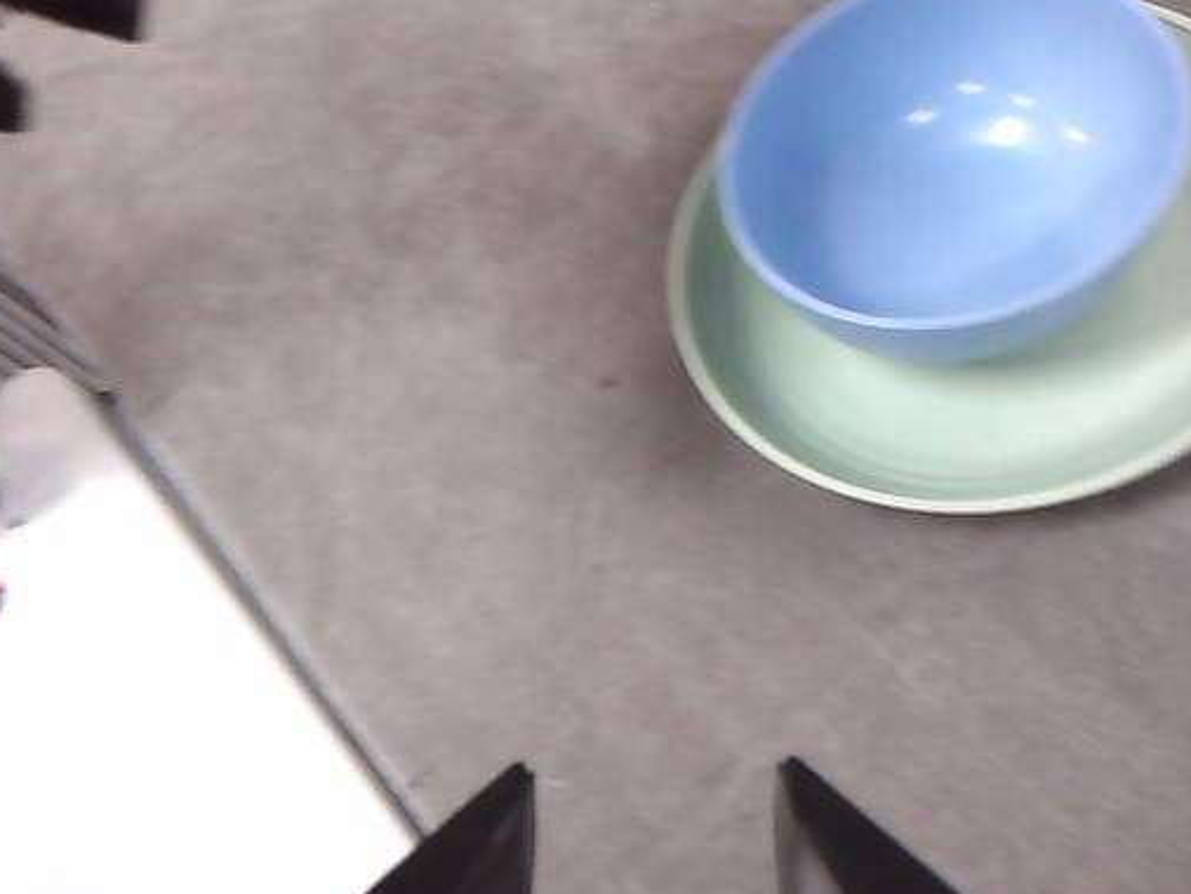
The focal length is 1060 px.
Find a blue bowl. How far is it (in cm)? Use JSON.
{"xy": [952, 156], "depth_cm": 36.8}
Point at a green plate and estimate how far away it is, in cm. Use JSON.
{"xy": [1058, 422], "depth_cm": 32.8}
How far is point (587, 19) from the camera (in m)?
0.48
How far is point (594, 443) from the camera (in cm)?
39.0
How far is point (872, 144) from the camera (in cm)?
37.2
